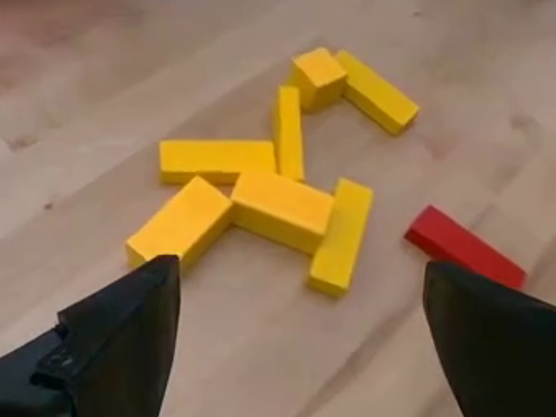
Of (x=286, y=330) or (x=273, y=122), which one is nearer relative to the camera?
(x=286, y=330)

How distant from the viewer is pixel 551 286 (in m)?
0.36

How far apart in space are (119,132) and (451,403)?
0.27 m

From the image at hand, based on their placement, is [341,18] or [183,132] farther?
[341,18]

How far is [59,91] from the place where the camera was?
0.36 m

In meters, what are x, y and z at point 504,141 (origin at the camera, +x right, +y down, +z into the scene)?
(0.176, -0.052, 0.416)

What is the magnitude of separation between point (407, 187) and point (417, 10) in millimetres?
190

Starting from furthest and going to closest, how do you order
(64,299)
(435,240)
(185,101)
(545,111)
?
(545,111)
(185,101)
(435,240)
(64,299)

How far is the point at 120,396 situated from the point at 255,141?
0.926 ft

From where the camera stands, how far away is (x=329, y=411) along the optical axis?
0.29 meters

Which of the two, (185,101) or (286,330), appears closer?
(286,330)

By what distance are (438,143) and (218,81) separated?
0.565 feet

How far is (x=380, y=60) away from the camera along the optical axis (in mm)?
431

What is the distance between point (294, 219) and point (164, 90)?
0.14 m

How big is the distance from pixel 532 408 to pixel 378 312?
0.844ft

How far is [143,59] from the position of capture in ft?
1.26

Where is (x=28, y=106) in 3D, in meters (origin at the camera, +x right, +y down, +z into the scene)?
(-0.170, -0.069, 0.346)

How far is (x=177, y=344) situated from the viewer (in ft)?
0.96

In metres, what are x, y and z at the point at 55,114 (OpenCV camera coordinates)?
(-0.151, -0.064, 0.347)

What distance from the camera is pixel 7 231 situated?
30.3 cm

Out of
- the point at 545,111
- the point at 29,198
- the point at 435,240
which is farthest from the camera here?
the point at 545,111

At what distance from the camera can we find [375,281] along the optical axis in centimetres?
33.7

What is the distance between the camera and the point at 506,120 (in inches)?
16.80
